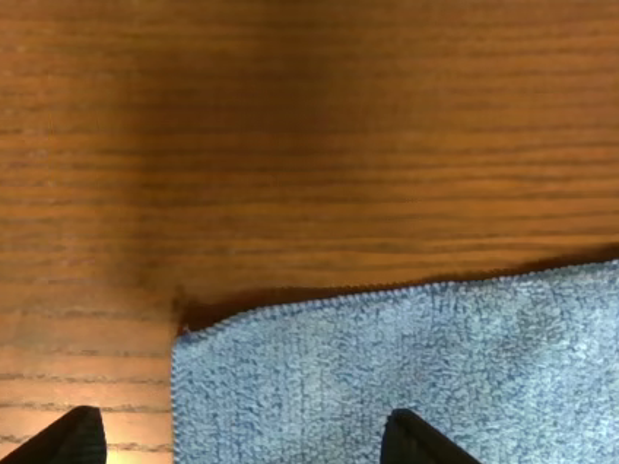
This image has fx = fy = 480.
> Hey, is the cloth near [542, 362] within 52 millimetres of your fingertips right now?
nope
